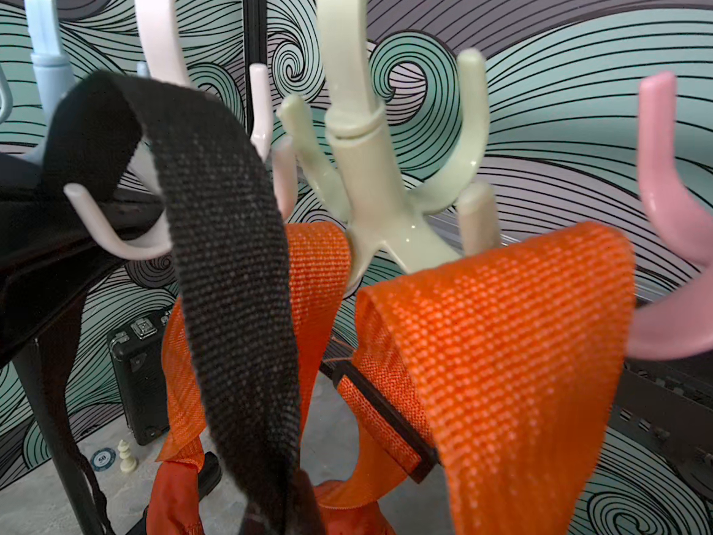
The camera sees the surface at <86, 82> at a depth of 86 millimeters.
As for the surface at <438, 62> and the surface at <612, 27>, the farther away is the surface at <438, 62>.
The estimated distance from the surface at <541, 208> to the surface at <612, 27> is 184 millimeters.
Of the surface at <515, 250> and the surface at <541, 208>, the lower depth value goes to the surface at <515, 250>.
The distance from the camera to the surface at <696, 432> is 388 millimeters.
